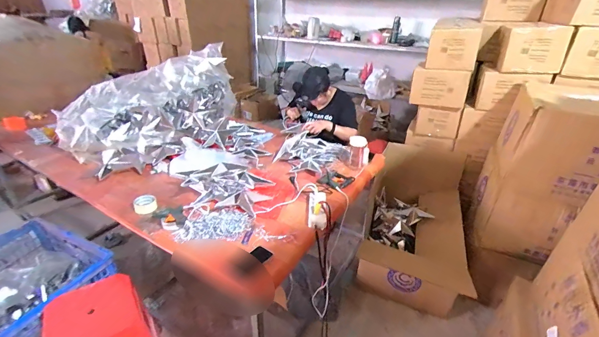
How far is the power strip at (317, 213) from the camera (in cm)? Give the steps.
Opposite edges: (318, 191), (316, 228)
Physical span ≈ 15.0 cm
Span in pixels = √((318 − 316)² + (228 − 191)²) = 37 px
Focal length ≈ 300 px
Depth = focal length × physical span / span in pixels = 300 × 15.0 / 37 = 121.6 cm
